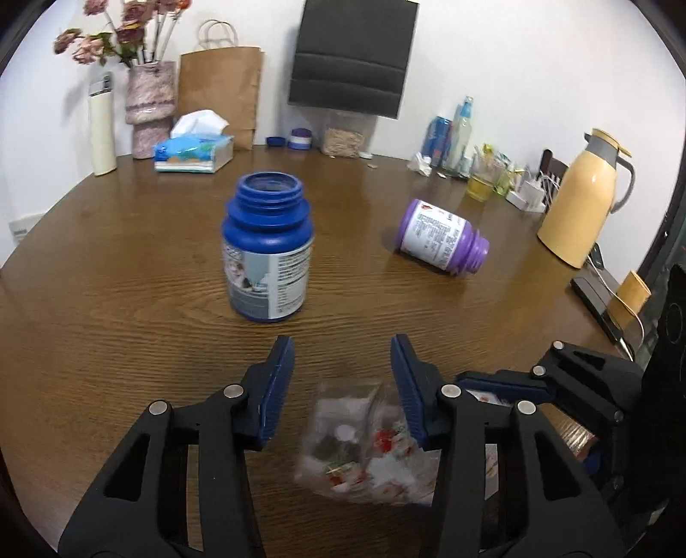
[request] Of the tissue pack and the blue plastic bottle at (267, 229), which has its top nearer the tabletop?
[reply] the tissue pack
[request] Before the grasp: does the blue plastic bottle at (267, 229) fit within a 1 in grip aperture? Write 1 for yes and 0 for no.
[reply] 0
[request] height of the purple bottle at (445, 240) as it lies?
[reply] 2.4 in
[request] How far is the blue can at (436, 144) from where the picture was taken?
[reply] 27.3 in
